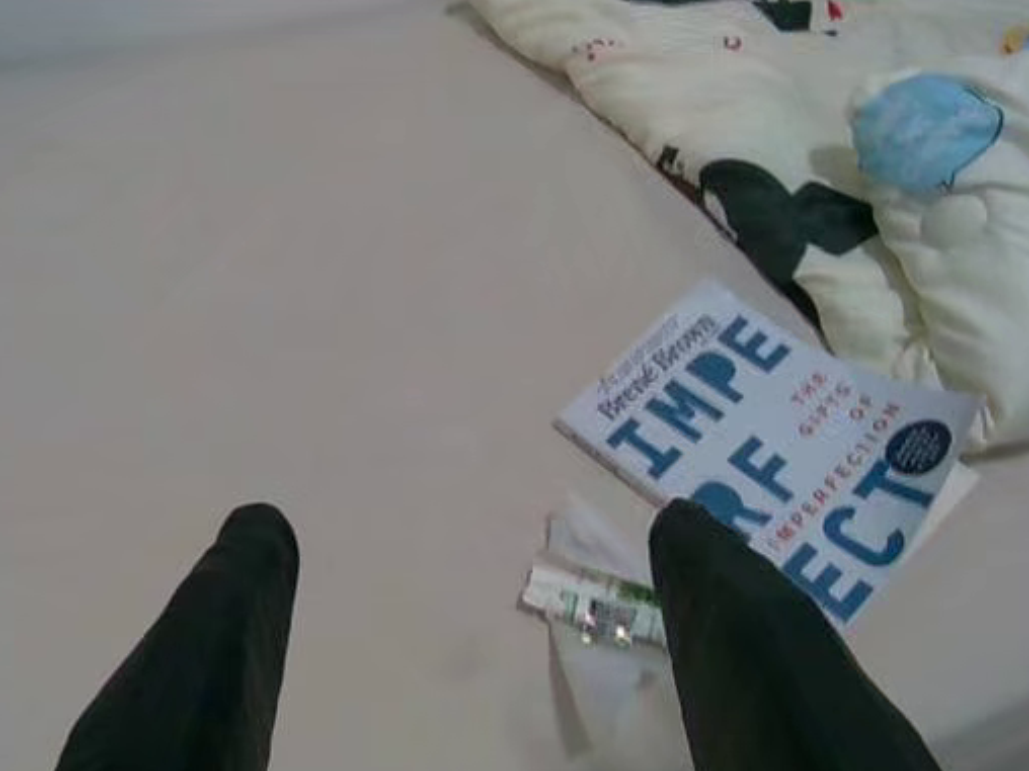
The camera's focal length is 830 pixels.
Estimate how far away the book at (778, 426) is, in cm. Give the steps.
Physical size ≈ 18.0 cm
Endpoints: (644, 338), (923, 521)
Apparent size = √((923 − 644)² + (521 − 338)²) = 334 px
Depth = focal length × physical size / apparent size = 830 × 18.0 / 334 = 44.7 cm
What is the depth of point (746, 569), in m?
0.088
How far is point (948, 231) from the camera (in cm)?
48.0
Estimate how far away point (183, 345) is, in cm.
55.1
